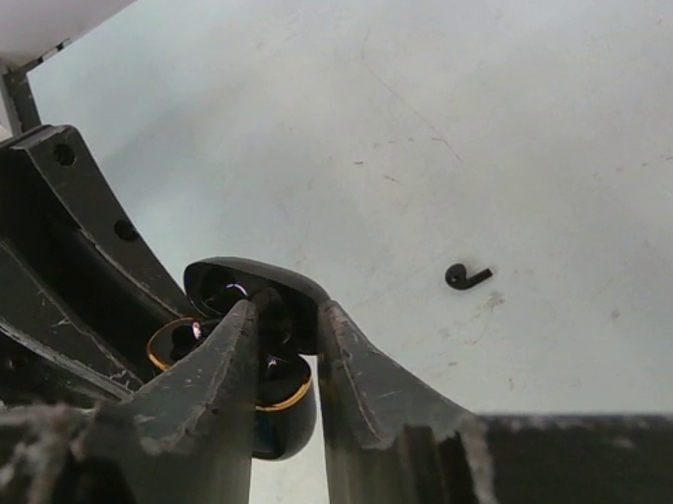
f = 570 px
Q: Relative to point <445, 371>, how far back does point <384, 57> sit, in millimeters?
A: Around 118 millimeters.
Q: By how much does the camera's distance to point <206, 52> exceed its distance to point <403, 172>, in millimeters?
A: Around 111 millimeters.
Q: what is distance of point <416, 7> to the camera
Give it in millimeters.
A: Around 512 millimeters.
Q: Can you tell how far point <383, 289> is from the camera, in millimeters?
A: Around 414 millimeters.
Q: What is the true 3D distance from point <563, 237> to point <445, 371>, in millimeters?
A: Around 121 millimeters.
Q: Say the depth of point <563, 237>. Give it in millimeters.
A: Around 398 millimeters.
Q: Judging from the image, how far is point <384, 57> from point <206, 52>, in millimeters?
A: Around 185 millimeters.
